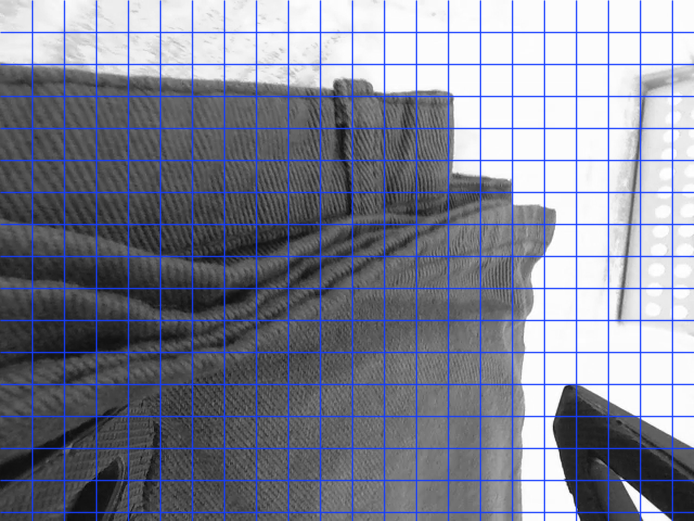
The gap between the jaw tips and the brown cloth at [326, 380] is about 30mm.
